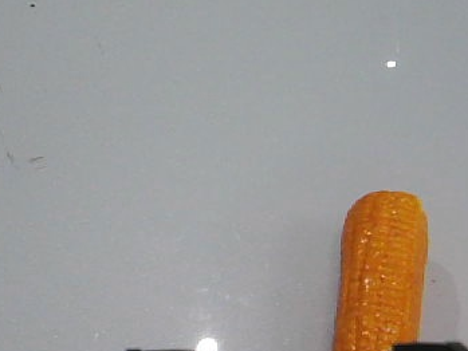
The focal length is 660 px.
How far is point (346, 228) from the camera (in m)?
0.345
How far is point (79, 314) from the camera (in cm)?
37.5
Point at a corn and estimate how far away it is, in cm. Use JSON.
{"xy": [377, 314], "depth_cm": 30.0}
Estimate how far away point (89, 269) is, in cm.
39.6
